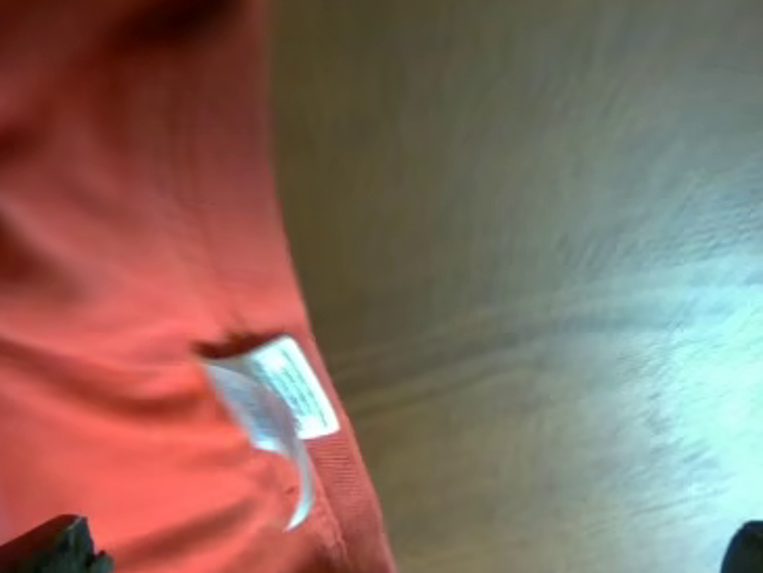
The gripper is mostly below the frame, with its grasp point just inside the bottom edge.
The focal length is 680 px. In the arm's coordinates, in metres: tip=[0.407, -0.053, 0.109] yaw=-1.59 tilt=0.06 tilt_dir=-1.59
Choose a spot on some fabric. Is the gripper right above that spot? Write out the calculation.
Fabric: pixel (13, 226)
Spot straight below the gripper: (389, 260)
Error right in the image ≈ -0.103 m
Error up in the image ≈ 0.013 m
Image right, in the arm's axes = (cos(yaw), sin(yaw)) = (cos(-1.59), sin(-1.59)) = (-0.019, -1.000)
Image up, in the arm's axes = (-sin(yaw), cos(yaw)) = (1.000, -0.019)
Move = error right × image right + error up × image up = -0.103 × (-0.019, -1.000) + 0.013 × (1.000, -0.019) = (0.015, 0.103) m
New position = tip + move = (0.407, -0.053) + (0.015, 0.103) = (0.422, 0.050) m
Length of the move = √(0.015² + 0.103²) = 0.104 m
Lined up (within 0.02 m)? 0.104 ≥ 0.02, so no
